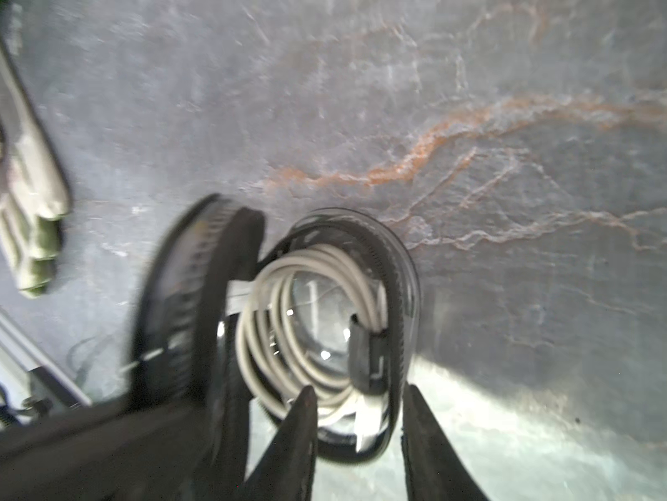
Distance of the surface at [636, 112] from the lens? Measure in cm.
7.4cm
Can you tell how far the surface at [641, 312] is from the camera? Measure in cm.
8.1cm
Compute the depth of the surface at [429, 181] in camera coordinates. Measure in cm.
10.6cm
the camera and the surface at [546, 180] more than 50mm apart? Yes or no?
yes
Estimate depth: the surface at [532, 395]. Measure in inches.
3.9in
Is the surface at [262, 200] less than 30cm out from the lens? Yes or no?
yes
